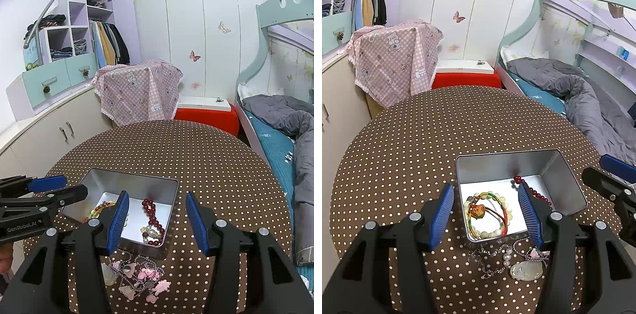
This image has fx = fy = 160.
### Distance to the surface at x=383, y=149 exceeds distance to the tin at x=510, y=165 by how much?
3 cm

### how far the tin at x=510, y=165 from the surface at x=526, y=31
179 cm

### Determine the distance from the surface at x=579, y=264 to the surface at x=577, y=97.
104 cm

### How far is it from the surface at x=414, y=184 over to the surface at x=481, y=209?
10 cm

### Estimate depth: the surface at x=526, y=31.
126 cm

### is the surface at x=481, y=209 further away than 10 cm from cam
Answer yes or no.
yes

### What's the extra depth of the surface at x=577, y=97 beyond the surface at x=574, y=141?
53 cm

